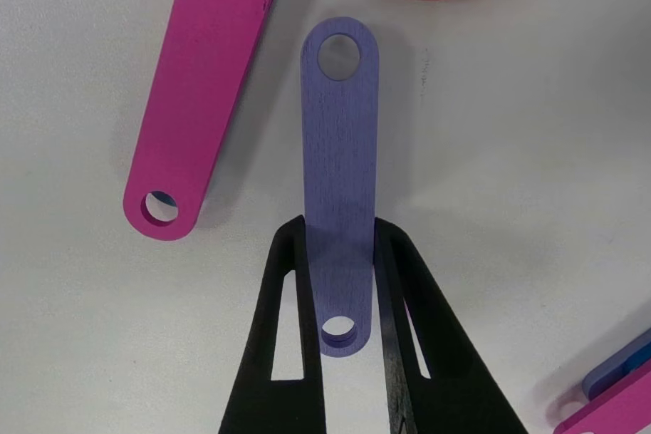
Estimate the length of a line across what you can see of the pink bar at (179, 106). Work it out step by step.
Real span: about 2.0 cm
Endpoints: (149, 96), (228, 124)
Span in pixels = sqrt((228 - 149)^2 + (124 - 96)^2) = 84 px
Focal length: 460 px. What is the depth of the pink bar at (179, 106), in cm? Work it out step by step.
Distance = focal length * real span / span in pixels = 460 * 2.0 / 84 = 11.0 cm
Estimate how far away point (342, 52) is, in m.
0.115
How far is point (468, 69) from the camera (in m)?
0.118
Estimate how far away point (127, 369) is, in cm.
15.6
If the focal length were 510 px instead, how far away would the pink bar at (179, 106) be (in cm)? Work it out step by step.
Distance = focal length * real span / span in pixels = 510 * 2.0 / 84 = 12.1 cm
